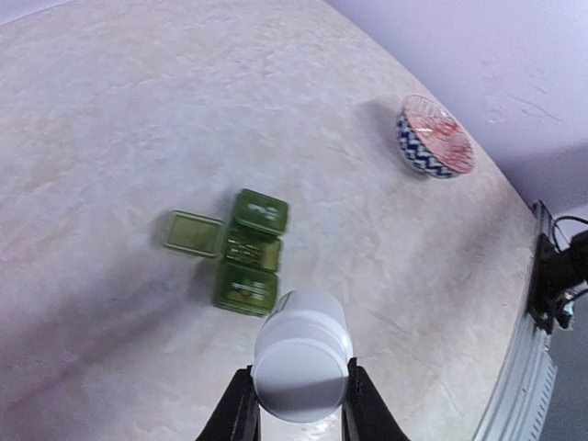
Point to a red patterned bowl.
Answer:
[435, 150]

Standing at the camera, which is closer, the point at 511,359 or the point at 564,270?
the point at 511,359

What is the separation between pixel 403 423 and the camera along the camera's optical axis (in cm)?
22.3

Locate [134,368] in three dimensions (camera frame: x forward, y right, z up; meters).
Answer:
(0.173, -0.101, -0.093)

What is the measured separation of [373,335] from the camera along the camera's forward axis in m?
0.253

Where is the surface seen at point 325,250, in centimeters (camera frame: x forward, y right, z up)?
(27.4, 2.6, -2.5)

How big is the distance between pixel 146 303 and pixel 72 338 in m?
0.058

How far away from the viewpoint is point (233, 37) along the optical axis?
372mm

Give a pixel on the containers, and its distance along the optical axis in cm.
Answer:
(248, 250), 22.3 cm

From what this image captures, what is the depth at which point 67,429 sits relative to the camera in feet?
0.442

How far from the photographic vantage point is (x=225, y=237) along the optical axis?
223 millimetres

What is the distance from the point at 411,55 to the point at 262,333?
0.676 meters

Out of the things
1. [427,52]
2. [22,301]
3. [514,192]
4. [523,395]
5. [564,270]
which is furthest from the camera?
[427,52]

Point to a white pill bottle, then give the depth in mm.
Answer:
(303,354), 82 mm

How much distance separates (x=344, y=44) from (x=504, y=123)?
0.353m

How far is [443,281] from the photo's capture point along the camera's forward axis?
0.315 metres

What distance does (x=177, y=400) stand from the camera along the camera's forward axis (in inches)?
6.87

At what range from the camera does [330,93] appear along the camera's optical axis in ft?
1.276

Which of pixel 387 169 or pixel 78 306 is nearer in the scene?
pixel 78 306

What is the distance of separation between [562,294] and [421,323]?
35.6 centimetres
